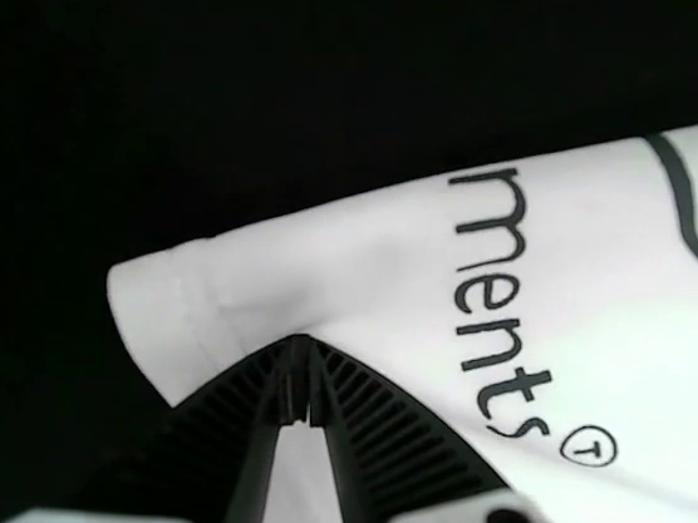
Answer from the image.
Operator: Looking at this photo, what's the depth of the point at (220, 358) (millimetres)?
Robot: Roughly 139 millimetres
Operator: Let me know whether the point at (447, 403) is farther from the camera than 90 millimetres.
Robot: Yes
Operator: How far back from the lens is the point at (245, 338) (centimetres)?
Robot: Roughly 13.9 centimetres
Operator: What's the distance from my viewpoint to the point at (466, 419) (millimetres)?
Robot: Roughly 141 millimetres
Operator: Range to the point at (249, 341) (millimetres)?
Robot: Roughly 139 millimetres
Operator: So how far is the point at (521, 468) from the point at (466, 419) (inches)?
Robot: Roughly 0.8 inches
